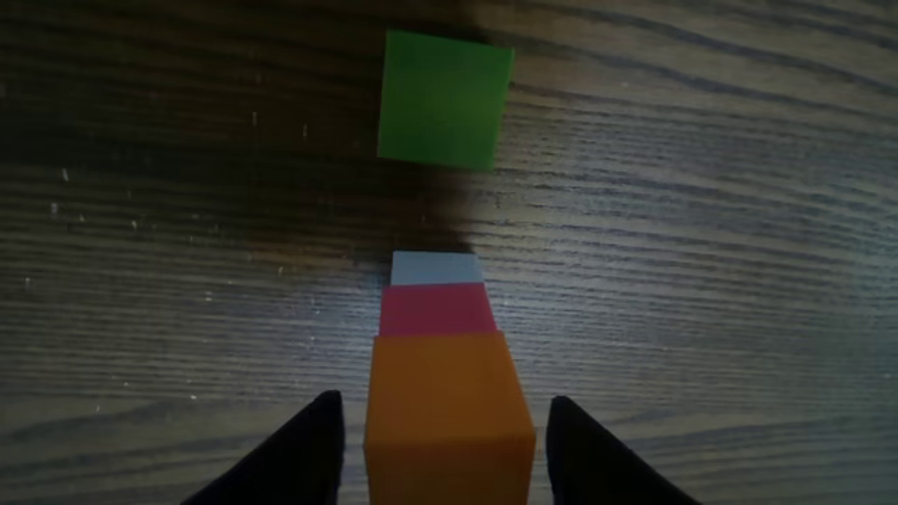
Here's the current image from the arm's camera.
Question: If the gripper moves 3 centimetres in the direction it points, is it still short of the pale blue cube at column 437, row 270, or not? Write 1 for yes and 0 for no.
Answer: 1

Question: What planar nudge makes the fingers point straight at the red cube at column 437, row 309? Answer in a sentence.
Answer: For the TCP to aim directly at the red cube at column 437, row 309, the required in-plane correction is 0.1 centimetres to the left and 1.8 centimetres up.

Question: Is the orange cube at column 449, row 420 left or right of the gripper, and by how much? Answer in a sentence.
Answer: The left/right displacement of the orange cube at column 449, row 420 relative to the tool tip is 0.2 centimetres to the right.

Question: sideways move needed to align with the pale blue cube at column 437, row 270? Answer in a sentence.
Answer: Measured left/right from the fingertips, the pale blue cube at column 437, row 270 sits 0.2 centimetres to the left.

Question: Please report the up or down distance, in the wrist camera image, between the gripper's pointing line and the green cube at column 445, row 100. Answer in a sentence.
Answer: The gripper-frame vertical offset from the gripper line to the green cube at column 445, row 100 comes out to 6.2 centimetres up.

Question: Seen from my wrist camera, is the pale blue cube at column 437, row 270 above or below my line, and how far? Answer in a sentence.
Answer: In the wrist view, the vertical jog that puts the tool tip in line with the pale blue cube at column 437, row 270 is 1.3 centimetres up.

Question: How far is it, along the gripper's heading, from the fingertips to the green cube at column 445, row 100? Answer in a sentence.
Answer: To be level with the green cube at column 445, row 100, the gripper must still advance 2.9 centimetres.

Question: How far is the red cube at column 437, row 309 in front of your fingers, counting only the gripper's forward direction? Answer in a sentence.
Answer: Measured along the approach axis, the fingertips are short of the red cube at column 437, row 309 by 1.6 centimetres.

